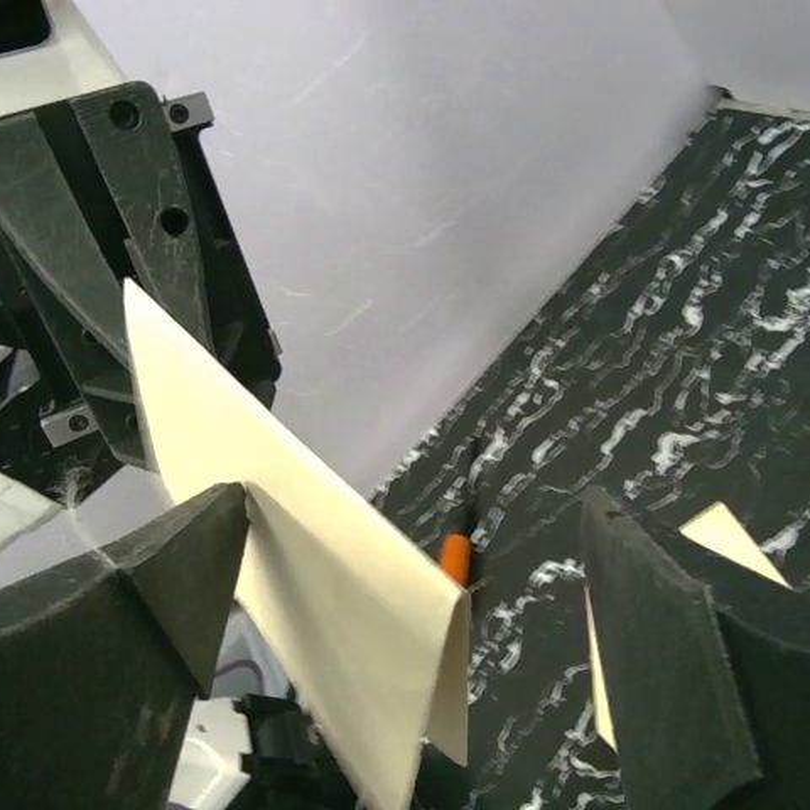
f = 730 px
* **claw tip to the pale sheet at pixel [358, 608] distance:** 0.03 metres.
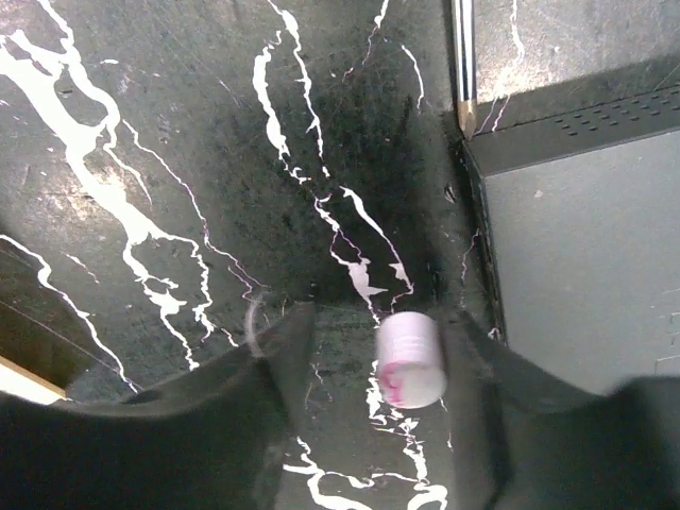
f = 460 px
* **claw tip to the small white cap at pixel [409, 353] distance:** 0.03 metres.
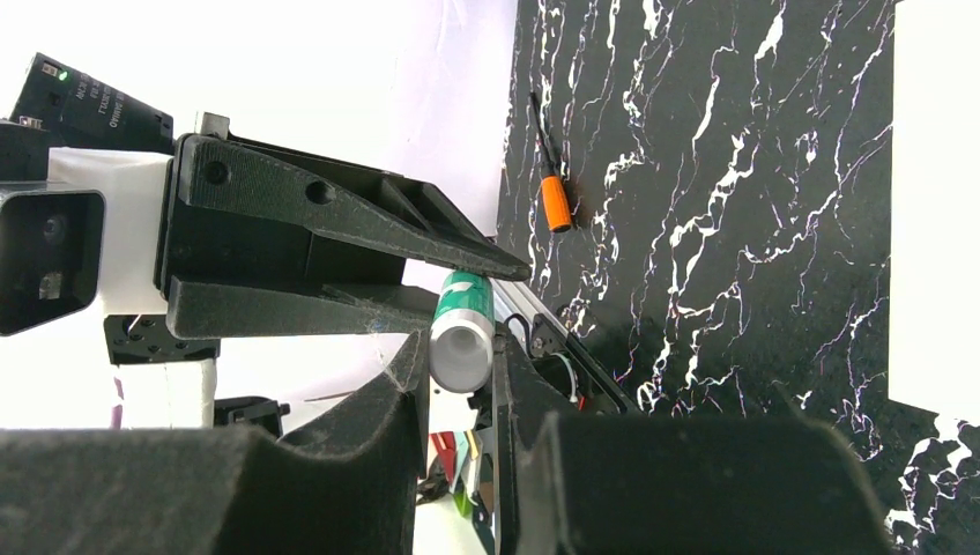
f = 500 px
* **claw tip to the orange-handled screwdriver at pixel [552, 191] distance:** 0.45 metres.
